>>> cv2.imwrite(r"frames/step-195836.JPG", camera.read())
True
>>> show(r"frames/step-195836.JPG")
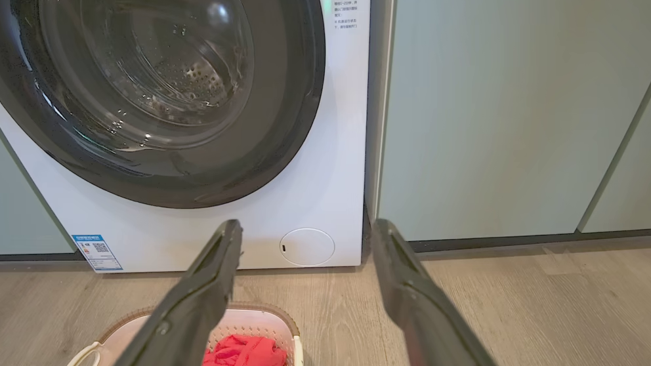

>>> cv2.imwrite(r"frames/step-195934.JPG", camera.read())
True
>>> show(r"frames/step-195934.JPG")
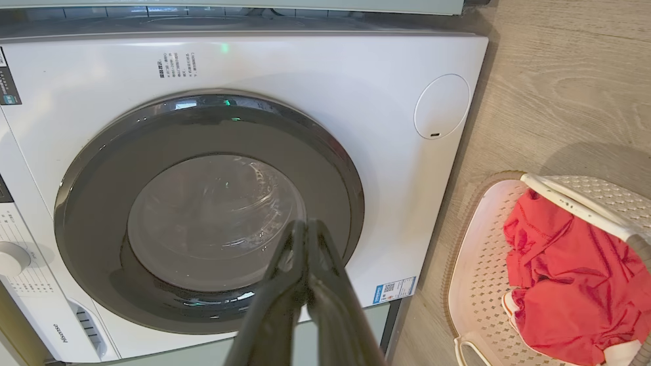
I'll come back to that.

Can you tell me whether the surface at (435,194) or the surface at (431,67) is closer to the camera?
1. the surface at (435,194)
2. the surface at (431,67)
2
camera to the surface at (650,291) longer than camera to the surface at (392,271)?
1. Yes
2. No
2
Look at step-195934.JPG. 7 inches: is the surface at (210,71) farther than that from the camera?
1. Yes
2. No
1
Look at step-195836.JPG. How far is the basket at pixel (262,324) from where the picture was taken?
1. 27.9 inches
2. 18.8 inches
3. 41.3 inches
2
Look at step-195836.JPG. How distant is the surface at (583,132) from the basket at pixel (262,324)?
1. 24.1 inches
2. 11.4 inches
1
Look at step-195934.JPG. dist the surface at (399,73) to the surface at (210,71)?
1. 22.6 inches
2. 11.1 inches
2
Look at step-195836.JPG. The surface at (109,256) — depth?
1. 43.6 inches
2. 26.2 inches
2
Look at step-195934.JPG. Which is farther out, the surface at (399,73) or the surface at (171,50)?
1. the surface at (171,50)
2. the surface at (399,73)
2
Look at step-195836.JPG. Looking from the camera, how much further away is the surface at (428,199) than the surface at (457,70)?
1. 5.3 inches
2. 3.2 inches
1
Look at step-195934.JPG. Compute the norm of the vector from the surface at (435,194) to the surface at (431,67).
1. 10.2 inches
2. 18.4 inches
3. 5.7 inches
1
